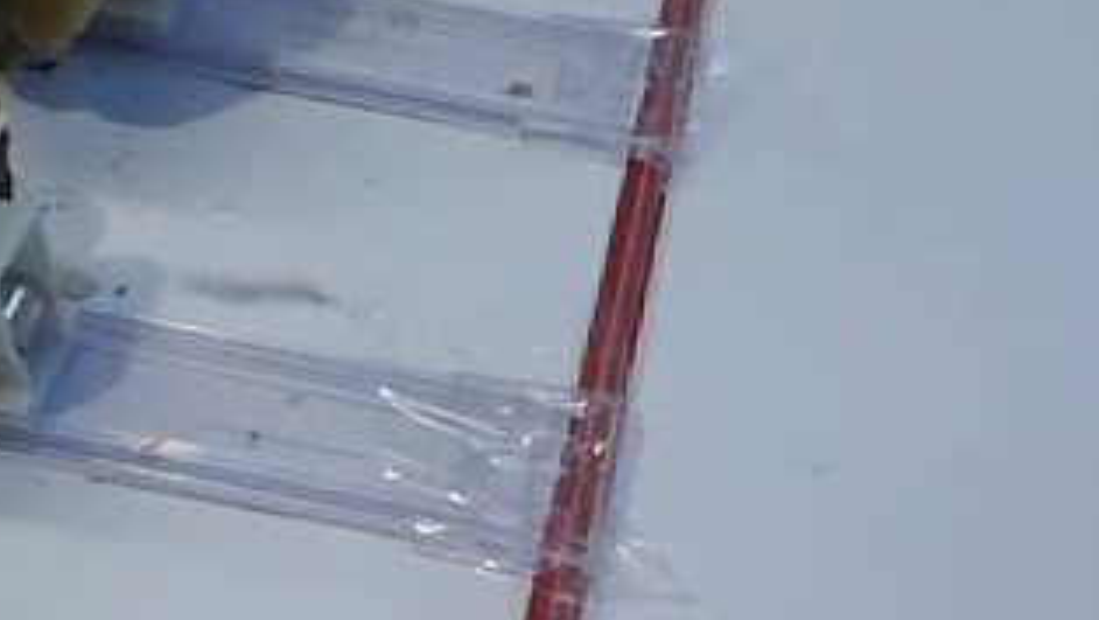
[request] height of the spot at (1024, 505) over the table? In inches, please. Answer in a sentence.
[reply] Measured up from the table, the spot at (1024, 505) is at 0.0 inches.
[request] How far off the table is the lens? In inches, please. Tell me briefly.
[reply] The lens's height over the table is 11.2 inches.
